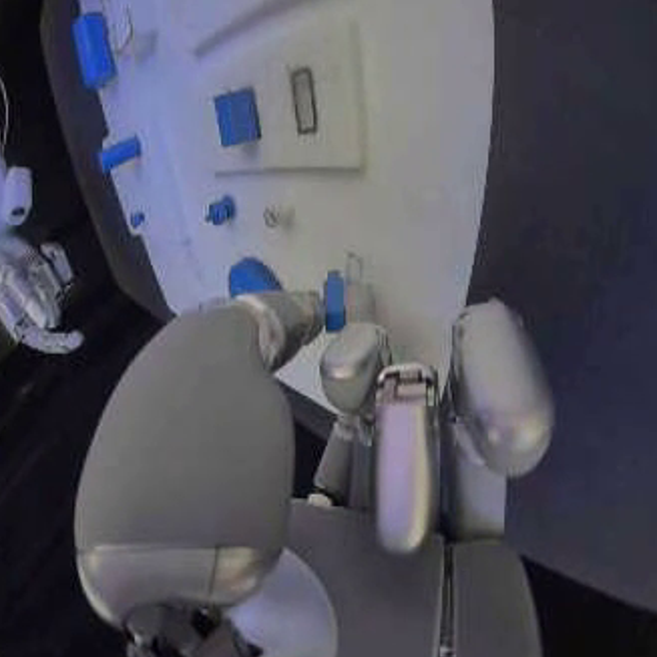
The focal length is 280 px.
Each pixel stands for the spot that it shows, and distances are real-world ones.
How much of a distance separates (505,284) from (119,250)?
549mm

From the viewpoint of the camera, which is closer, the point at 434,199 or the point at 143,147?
the point at 434,199

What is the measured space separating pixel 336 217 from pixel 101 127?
0.340m

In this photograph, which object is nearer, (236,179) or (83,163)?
(236,179)

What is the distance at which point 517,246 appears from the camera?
0.355ft

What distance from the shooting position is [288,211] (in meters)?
0.165

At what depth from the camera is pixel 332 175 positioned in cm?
13.6

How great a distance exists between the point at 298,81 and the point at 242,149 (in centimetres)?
5.5

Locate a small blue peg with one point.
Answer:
(336, 298)

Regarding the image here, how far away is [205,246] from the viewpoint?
23.0 centimetres

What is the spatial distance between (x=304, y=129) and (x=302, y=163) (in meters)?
0.015

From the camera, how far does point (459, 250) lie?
123mm

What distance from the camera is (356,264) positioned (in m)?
0.158

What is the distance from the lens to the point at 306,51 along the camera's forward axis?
0.321 feet

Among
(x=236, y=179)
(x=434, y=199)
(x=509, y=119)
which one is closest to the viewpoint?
(x=509, y=119)

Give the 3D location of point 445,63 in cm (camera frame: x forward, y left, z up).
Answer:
(8.0, -4.6, 8.0)

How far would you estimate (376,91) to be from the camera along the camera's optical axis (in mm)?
99

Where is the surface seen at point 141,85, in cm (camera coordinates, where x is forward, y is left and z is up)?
(16.2, 15.2, 16.9)
